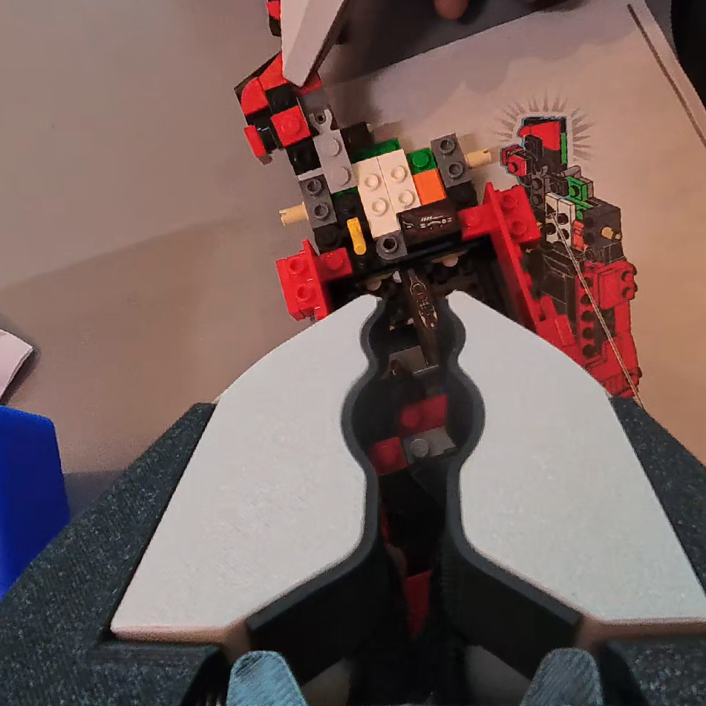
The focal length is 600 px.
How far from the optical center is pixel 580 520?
0.239 ft

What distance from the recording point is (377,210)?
0.168 meters

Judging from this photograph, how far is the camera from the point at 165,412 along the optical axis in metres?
0.186

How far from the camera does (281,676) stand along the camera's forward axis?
0.060 metres

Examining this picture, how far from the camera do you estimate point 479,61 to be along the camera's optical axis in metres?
0.191

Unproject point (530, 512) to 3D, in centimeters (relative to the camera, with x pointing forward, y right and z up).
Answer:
(7.4, 2.3, -2.0)

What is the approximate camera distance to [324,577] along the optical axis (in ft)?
0.228

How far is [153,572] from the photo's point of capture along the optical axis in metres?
0.073

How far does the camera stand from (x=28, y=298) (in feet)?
0.663

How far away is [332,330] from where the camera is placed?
11.4 cm
